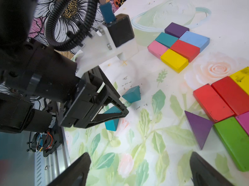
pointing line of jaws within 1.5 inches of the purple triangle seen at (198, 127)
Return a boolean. False
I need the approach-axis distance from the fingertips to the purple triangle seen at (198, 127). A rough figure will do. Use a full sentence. Measured along the approach axis, the fingertips are short of the purple triangle seen at (198, 127) by 6 centimeters.
